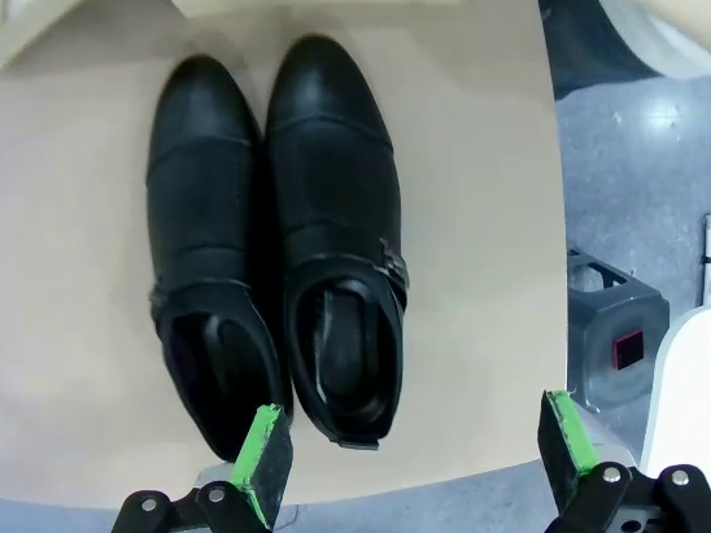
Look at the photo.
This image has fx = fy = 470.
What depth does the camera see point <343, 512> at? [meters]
1.352 meters
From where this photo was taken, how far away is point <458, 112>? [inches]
13.2 inches
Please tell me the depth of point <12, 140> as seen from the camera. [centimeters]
30.7 centimeters
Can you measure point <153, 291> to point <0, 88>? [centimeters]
24.9 centimeters
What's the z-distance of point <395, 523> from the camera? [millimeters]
1378 millimeters
